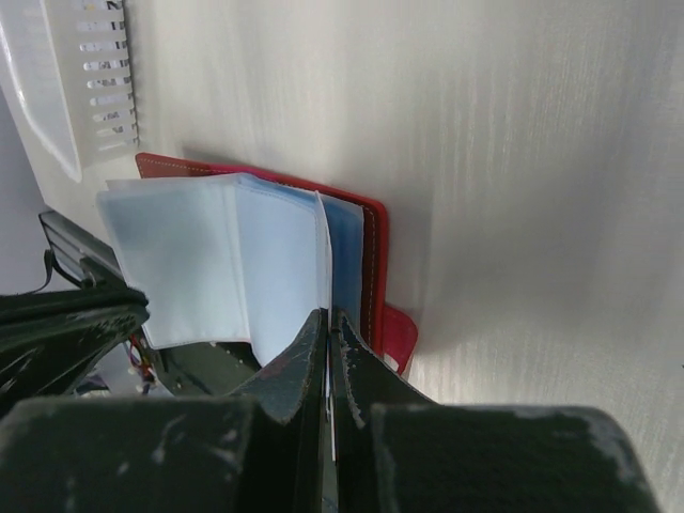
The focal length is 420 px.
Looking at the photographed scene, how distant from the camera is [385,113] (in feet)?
0.425

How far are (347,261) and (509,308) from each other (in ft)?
0.187

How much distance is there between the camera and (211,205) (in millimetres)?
187

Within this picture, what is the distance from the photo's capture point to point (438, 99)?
0.379 feet

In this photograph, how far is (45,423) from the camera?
3.2 cm

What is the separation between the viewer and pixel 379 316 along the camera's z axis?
0.158 meters

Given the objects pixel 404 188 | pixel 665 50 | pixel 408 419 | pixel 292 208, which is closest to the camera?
pixel 408 419

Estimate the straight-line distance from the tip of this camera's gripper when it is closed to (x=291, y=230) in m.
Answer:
0.040

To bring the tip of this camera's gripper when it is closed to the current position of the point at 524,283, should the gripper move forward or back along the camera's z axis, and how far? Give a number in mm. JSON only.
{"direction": "back", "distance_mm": 33}

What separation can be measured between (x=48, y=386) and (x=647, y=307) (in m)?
0.204

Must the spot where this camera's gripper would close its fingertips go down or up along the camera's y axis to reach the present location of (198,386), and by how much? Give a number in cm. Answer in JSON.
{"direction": "down", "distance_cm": 8.5}

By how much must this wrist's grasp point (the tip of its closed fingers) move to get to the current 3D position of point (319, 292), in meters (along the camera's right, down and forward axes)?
(-0.005, -0.007, 0.019)

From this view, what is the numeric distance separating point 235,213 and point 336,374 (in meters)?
0.119

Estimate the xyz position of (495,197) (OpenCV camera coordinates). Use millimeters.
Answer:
(42, -17, 114)

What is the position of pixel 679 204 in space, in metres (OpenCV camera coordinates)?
(0.070, -0.012, 0.086)

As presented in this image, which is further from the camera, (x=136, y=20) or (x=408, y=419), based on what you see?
(x=136, y=20)

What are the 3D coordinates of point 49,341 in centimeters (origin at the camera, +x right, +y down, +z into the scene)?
(-10.5, 2.9, 14.9)

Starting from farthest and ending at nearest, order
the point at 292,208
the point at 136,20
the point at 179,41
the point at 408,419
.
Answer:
the point at 136,20 > the point at 179,41 > the point at 292,208 > the point at 408,419

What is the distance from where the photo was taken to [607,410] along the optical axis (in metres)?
0.112

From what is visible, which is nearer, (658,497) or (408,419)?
(408,419)

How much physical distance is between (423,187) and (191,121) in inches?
5.61

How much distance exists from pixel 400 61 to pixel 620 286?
3.28 inches

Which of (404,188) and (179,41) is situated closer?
(404,188)

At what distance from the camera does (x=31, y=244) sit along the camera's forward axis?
0.636 metres

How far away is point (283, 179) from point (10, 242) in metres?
0.645

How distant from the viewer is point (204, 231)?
0.193 m

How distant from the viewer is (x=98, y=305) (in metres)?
0.158
